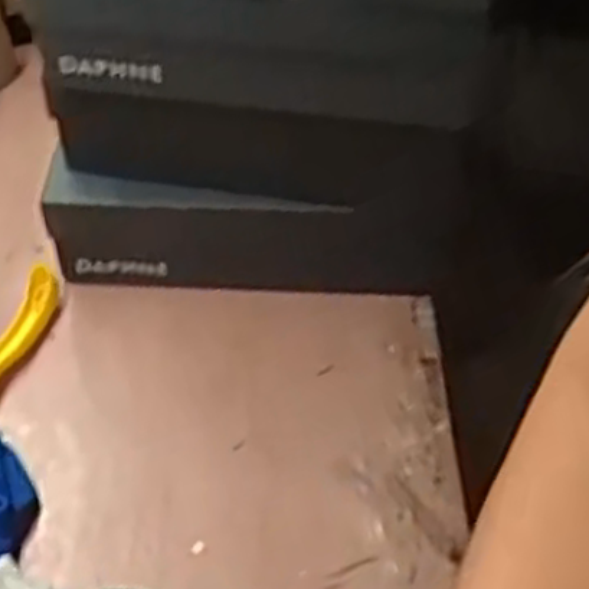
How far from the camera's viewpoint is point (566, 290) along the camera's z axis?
4.278ft

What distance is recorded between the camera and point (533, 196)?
1239 millimetres

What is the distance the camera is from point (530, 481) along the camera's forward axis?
422 mm

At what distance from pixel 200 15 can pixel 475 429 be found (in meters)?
0.73

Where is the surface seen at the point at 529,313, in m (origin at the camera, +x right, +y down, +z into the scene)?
(0.267, 0.020, 1.295)

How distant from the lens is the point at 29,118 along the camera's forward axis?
99.8cm

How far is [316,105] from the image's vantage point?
726 mm

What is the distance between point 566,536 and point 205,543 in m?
0.36

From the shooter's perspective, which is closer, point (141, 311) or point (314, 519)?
point (314, 519)

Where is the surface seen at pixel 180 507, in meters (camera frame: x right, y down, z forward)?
(-0.077, 0.143, 0.748)

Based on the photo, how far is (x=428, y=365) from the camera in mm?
819

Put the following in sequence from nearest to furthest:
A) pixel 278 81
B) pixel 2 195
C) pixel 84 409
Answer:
pixel 278 81
pixel 84 409
pixel 2 195

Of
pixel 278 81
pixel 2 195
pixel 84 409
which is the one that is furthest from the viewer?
pixel 2 195

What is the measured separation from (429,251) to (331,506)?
513 mm

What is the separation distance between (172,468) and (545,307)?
657 mm

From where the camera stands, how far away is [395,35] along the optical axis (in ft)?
2.18

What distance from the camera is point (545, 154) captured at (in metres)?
1.22

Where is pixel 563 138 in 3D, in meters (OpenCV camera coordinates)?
(0.292, -0.170, 1.223)

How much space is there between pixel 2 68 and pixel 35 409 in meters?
0.42

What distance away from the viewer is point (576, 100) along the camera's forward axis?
3.966ft

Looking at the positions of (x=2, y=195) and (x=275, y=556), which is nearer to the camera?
(x=275, y=556)

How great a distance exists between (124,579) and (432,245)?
60.6 cm

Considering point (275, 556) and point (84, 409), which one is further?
point (84, 409)
